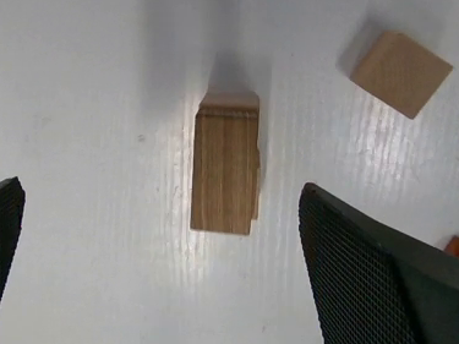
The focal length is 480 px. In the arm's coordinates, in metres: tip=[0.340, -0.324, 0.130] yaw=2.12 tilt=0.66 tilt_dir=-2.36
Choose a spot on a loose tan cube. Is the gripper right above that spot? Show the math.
Loose tan cube: at (400, 74)
Where the gripper would land: (194, 130)
Offset right in the image ≈ 0.092 m
Offset up in the image ≈ 0.028 m
Image right, in the arm's axes = (cos(yaw), sin(yaw)) = (cos(2.12), sin(2.12)) = (-0.522, 0.853)
Image up, in the arm's axes = (-sin(yaw), cos(yaw)) = (-0.853, -0.522)
Move = offset right × image right + offset up × image up = 0.092 × (-0.522, 0.853) + 0.028 × (-0.853, -0.522) = (-0.072, 0.064) m
Target = tip + move = (0.340, -0.324) + (-0.072, 0.064) = (0.268, -0.260) m
Distance to move = √((-0.072)² + 0.064²) = 0.096 m
Lined up (within 0.02 m)? 0.096 ≥ 0.02, so no
